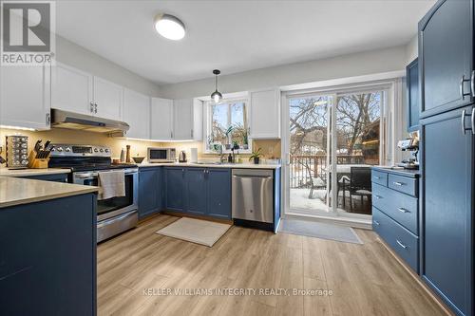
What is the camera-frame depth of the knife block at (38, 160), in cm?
203.2
